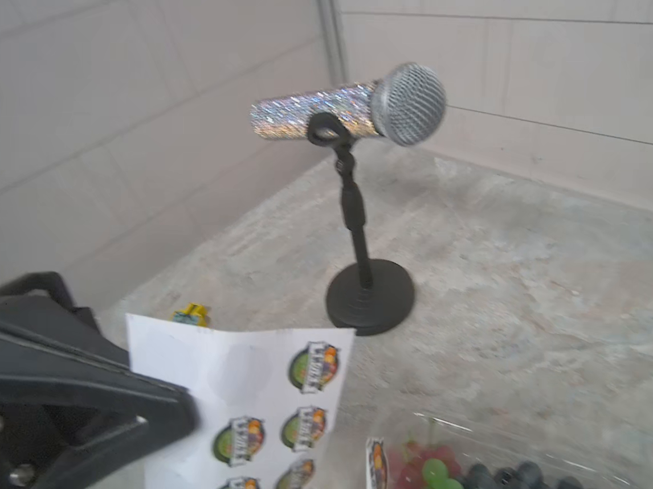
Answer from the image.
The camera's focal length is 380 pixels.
Prompt: Width of the sticker at (x=313, y=368) please. A rough figure will do.
Response: Around 2cm

Prompt: How much is the distance from the large grape box at (x=492, y=447) to the black microphone stand at (x=370, y=292)? A rough figure will do.
Response: Around 21cm

Prompt: How far away from the viewer does the black microphone stand sit? A rough figure will do.
Response: Around 48cm

